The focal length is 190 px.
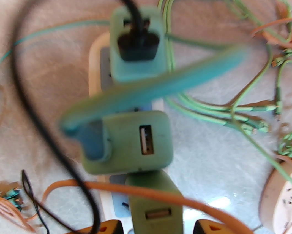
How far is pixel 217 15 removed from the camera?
168mm

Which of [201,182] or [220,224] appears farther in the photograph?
[201,182]

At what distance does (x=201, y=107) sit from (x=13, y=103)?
0.582ft

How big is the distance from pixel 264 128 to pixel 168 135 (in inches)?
5.56

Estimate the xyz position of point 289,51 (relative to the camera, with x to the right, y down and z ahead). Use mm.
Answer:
(187, -93, 172)

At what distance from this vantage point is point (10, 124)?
13.9 centimetres

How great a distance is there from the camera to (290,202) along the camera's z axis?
5.47 inches

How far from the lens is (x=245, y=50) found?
169 mm

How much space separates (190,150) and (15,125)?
165 millimetres

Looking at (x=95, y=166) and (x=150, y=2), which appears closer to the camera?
(x=95, y=166)

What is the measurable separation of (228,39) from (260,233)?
240 mm

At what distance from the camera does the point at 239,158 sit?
16.3 centimetres

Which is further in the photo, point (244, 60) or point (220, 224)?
point (244, 60)

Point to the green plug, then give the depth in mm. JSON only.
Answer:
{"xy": [156, 205], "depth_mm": 77}

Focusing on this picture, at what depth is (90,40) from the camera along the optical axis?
0.15 meters

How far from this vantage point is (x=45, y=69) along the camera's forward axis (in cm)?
14.6

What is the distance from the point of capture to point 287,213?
13.8 cm

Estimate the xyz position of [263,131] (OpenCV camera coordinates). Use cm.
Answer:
(12.3, 1.3, 16.3)
